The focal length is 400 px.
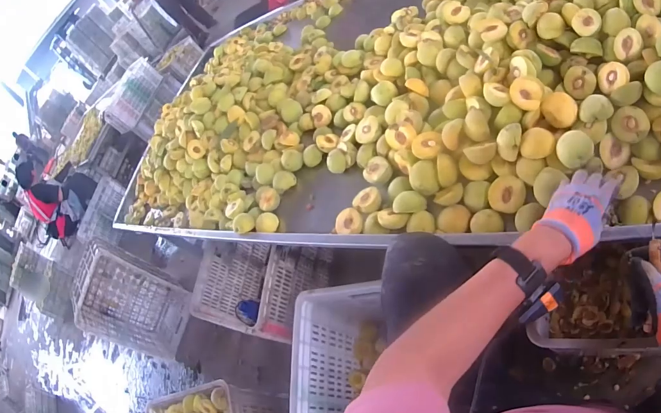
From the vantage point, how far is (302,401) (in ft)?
2.88

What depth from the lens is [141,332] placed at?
1.84m

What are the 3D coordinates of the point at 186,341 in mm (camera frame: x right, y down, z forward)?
(-724, 632, 1730)

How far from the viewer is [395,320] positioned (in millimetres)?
536

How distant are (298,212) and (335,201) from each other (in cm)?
12.5

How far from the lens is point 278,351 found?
4.541ft

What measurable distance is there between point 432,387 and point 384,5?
131.1 cm

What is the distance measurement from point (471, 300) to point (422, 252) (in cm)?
12.9

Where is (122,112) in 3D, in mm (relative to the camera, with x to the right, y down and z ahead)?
(-1841, -727, 2990)

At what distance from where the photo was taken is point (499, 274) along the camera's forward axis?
0.41 m

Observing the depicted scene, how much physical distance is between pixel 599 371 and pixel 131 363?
2303 millimetres

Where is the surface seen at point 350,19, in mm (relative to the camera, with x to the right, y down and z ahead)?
(44, -684, 1350)

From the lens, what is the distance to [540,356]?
2.680 ft

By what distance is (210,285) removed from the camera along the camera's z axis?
54.15 inches

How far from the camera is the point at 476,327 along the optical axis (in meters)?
0.39

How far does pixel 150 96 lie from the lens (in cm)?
310.1
